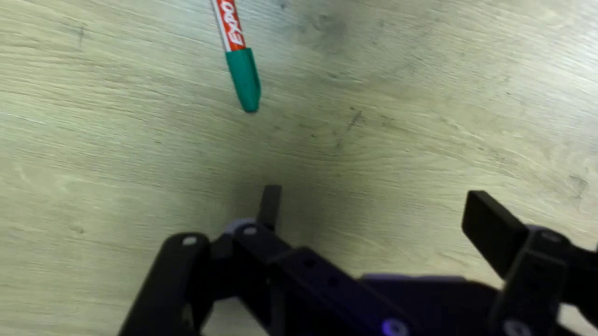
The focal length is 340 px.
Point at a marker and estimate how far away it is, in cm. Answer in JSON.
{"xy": [239, 54], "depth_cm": 28.0}
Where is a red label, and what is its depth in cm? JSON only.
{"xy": [235, 35], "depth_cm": 28.1}
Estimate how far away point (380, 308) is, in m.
0.07
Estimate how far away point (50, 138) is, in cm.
28.8
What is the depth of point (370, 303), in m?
0.07
